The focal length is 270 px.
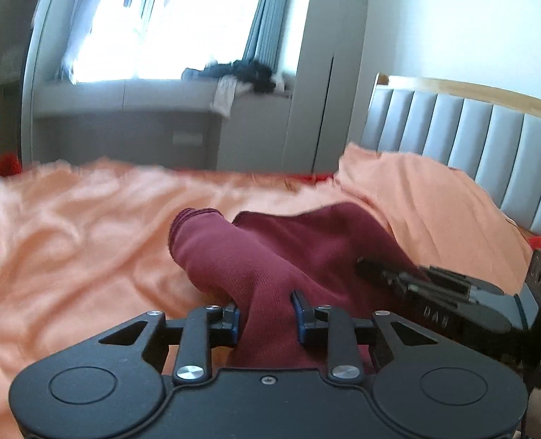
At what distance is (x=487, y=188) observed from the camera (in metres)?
0.784

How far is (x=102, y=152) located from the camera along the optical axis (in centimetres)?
184.8

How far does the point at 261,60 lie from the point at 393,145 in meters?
1.385

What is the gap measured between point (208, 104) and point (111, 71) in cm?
112.2

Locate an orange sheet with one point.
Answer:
(71, 229)

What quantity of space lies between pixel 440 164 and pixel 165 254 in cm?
75.6

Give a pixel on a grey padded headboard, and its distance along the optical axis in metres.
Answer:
(461,137), 0.885 metres

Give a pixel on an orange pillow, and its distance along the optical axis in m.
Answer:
[425, 201], 0.565 m

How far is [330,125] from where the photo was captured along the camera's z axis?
1916 mm

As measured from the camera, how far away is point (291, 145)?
1875 millimetres

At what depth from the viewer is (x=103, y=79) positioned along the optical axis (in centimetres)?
125.4

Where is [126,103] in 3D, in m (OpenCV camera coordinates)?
(-0.902, -0.740, 1.376)

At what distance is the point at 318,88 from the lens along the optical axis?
1.765 metres

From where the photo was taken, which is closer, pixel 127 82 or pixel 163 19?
pixel 127 82

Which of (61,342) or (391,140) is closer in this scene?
(61,342)

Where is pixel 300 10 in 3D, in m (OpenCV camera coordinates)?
(0.223, -1.608, 1.555)

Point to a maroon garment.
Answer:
[301,243]

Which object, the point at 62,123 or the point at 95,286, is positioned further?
the point at 62,123

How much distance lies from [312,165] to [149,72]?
5.386ft

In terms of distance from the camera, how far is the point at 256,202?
609 millimetres

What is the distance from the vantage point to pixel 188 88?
4.872ft
